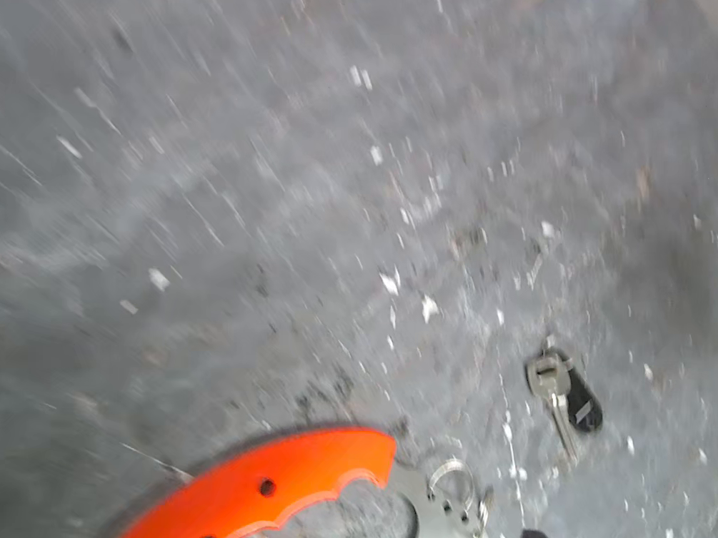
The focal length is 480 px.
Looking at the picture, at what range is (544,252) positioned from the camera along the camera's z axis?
30.3 centimetres

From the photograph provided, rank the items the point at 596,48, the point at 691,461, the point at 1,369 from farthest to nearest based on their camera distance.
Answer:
the point at 596,48 → the point at 691,461 → the point at 1,369

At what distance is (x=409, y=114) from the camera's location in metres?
0.305

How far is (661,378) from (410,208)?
19.2cm

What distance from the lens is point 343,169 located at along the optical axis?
0.886 feet

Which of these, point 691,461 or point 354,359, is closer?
point 354,359

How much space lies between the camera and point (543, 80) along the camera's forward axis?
14.64 inches

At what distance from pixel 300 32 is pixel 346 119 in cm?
6.1

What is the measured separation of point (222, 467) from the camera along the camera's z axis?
188mm

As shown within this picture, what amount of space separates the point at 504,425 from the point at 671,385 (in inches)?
5.39

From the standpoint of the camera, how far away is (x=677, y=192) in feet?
1.258

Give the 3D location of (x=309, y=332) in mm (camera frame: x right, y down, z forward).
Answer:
(-23, 28, 226)

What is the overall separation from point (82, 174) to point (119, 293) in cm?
5.5

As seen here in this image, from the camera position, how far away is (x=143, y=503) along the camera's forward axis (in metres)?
0.177

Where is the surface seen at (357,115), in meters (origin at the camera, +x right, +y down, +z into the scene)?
(0.000, -0.084, 0.289)

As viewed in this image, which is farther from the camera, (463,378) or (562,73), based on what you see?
(562,73)

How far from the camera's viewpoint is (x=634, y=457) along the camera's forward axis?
10.52 inches

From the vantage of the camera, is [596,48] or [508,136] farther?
[596,48]

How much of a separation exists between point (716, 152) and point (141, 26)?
0.468 meters

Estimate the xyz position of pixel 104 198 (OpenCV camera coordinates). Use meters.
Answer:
(-0.112, -0.029, 0.216)

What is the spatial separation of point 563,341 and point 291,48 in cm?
22.8

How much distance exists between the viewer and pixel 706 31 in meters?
0.519

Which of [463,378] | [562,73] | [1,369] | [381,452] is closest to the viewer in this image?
[1,369]
